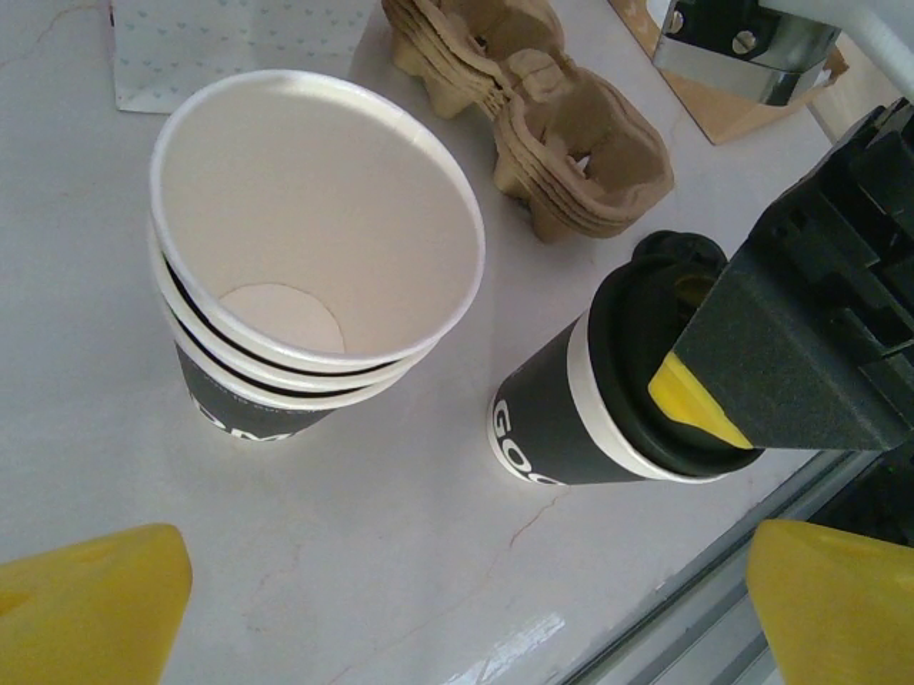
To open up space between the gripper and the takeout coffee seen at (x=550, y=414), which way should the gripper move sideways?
left
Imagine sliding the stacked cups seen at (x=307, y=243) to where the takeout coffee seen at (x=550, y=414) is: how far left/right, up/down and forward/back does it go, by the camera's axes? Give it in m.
right: 0.099 meters, down: 0.070 meters and forward: 0.021 meters
